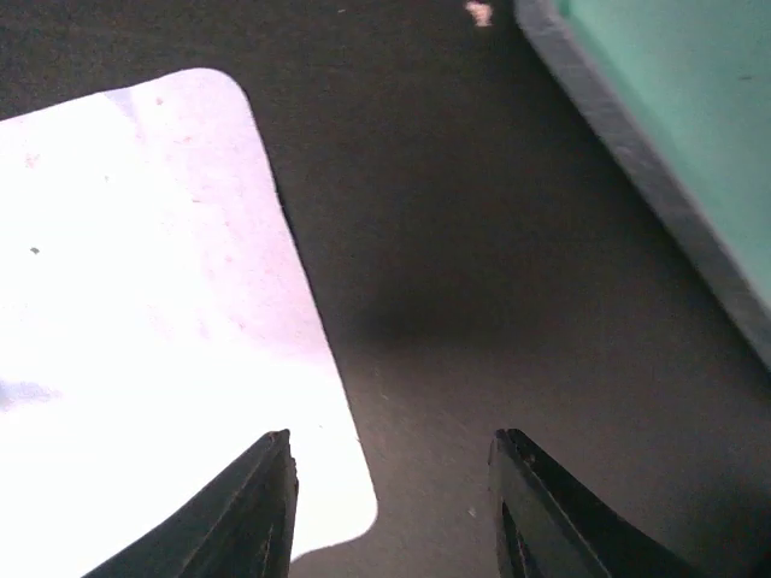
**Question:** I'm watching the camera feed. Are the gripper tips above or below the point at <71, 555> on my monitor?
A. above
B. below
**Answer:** A. above

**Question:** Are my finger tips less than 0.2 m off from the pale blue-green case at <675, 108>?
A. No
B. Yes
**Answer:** B. Yes

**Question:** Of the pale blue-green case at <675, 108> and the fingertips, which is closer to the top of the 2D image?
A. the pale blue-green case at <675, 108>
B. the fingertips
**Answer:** A. the pale blue-green case at <675, 108>

